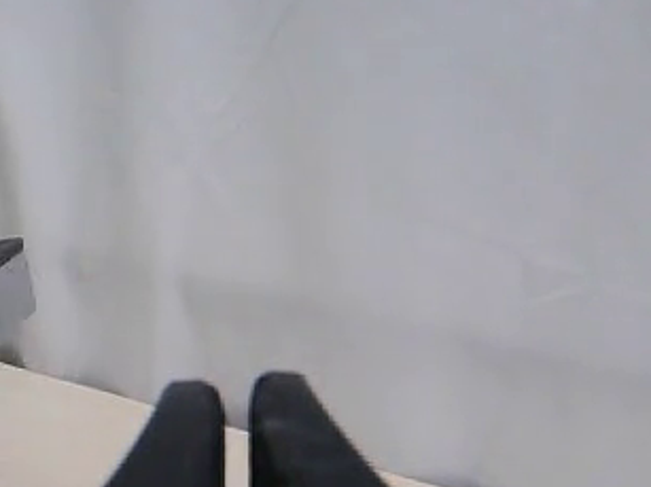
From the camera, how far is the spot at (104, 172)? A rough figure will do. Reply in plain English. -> The camera is 808 mm from the spot at (104, 172).
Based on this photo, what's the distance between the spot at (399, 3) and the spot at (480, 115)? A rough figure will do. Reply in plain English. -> Roughly 91 mm in a straight line.
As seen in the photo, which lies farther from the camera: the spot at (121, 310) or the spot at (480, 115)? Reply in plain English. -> The spot at (121, 310) is the farther one.
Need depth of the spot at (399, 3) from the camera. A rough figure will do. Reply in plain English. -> Close to 696 mm.
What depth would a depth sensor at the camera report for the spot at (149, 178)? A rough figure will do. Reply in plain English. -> Approximately 798 mm.
